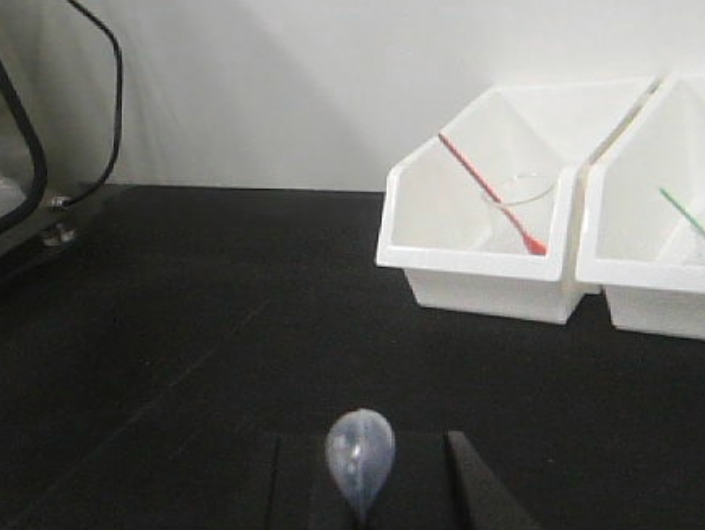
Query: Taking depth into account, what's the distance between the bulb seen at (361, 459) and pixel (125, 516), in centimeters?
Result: 47.2 cm
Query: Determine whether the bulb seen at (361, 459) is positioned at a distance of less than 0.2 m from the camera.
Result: yes
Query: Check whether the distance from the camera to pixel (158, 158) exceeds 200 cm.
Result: no
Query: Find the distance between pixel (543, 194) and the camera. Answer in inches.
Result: 24.1 in
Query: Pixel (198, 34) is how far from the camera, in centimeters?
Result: 93.7 cm
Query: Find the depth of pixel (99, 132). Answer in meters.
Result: 1.136 m
